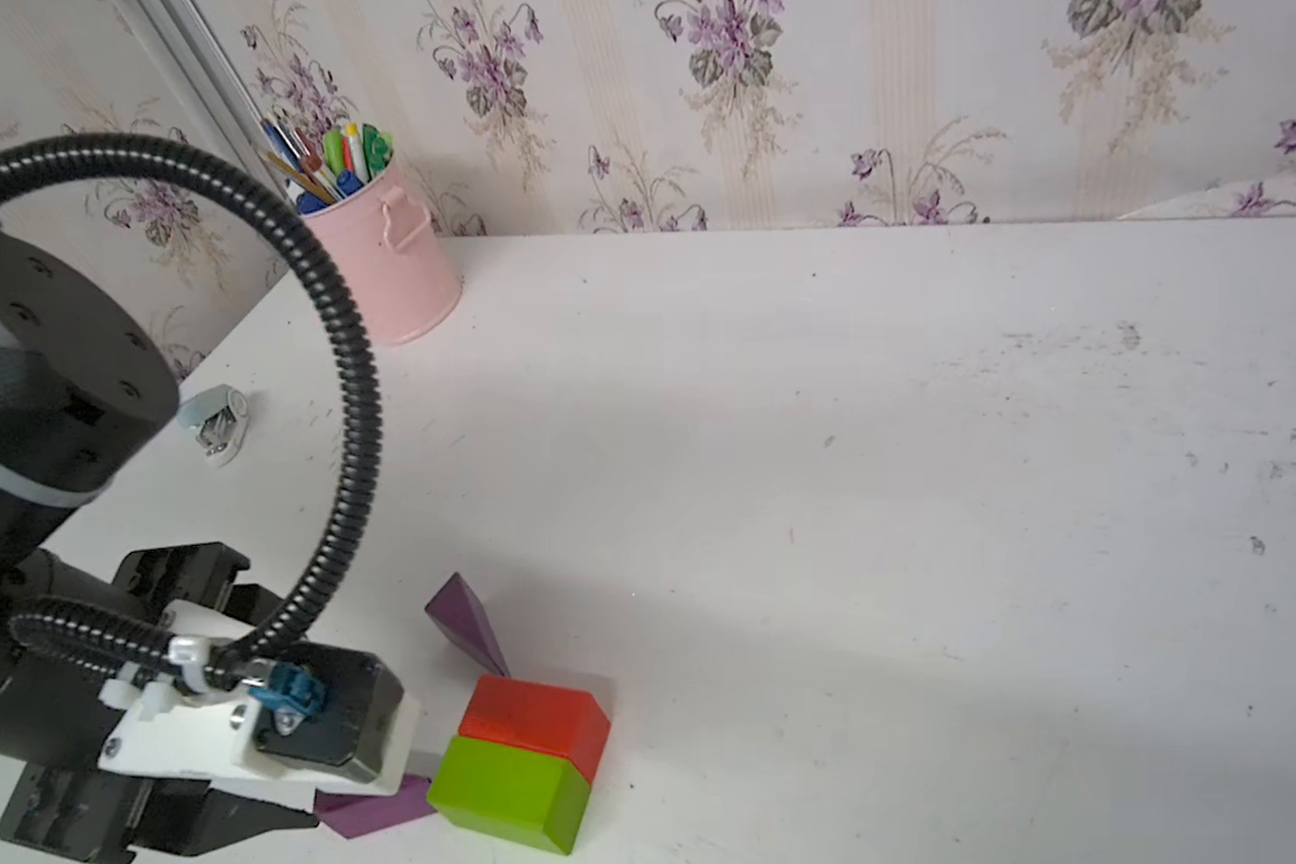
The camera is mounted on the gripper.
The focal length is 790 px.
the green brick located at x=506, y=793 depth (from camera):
0.33m
